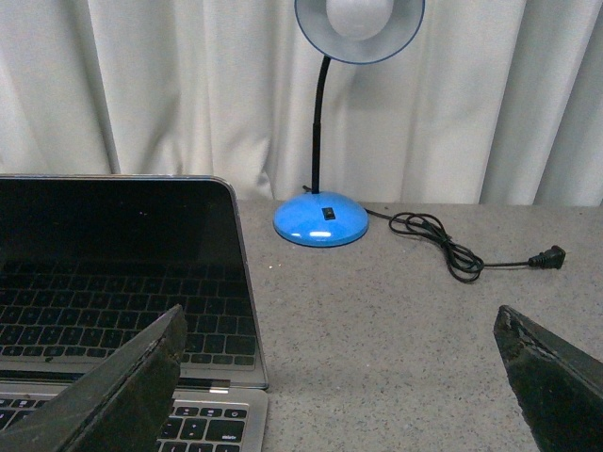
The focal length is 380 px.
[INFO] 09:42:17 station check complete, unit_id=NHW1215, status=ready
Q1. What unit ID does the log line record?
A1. NHW1215

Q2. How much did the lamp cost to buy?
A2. The photo can't tell me what the lamp cost.

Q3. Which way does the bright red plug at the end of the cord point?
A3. The plug is black, not red.

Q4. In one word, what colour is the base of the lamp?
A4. Blue

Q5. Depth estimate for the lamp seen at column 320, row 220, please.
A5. 55 cm

